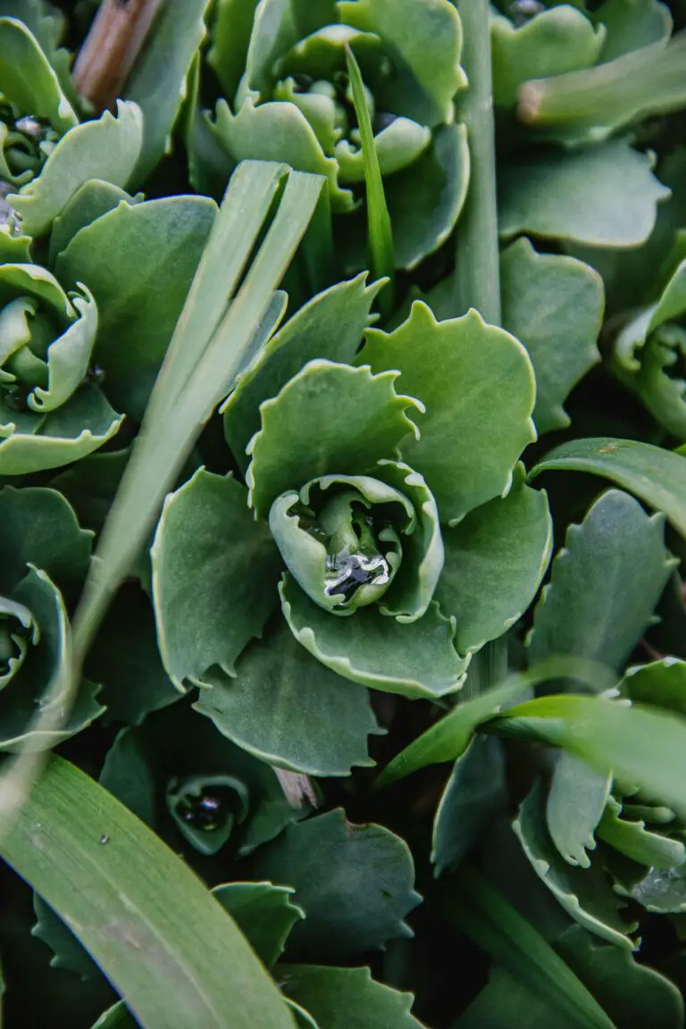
Find the distance between the fleshy leaf at column 460, row 404 and the camera. I need it in millimetres. A rough figure will do.
214 mm
How far is the blade of grass at column 372, row 192 from me, looking through this camera, in millimetres? A rough figure will do.
222 mm
Check whether the distance from the camera to the succulent rosette at column 354, row 527 exceeds 310 mm. Answer yes or no.
no
